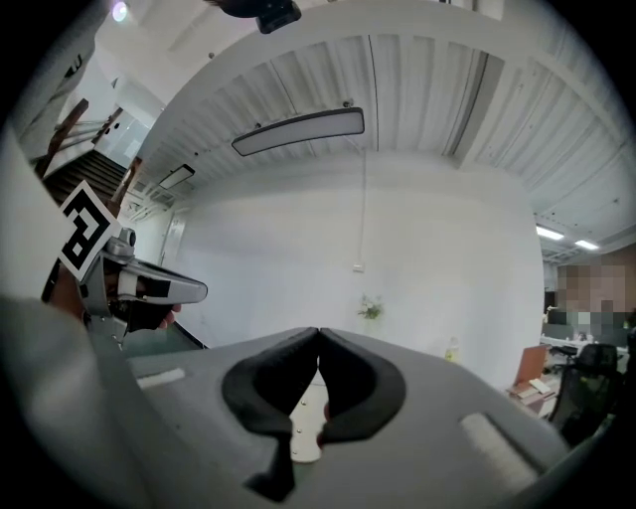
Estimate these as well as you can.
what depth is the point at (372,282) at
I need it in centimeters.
around 106.3 centimeters

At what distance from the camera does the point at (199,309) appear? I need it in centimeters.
around 156.0 centimeters

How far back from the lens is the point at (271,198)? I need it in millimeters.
around 1580 millimeters

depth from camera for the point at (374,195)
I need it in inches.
around 48.5 inches

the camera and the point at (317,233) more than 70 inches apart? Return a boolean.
false

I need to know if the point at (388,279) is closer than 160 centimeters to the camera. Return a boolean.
true

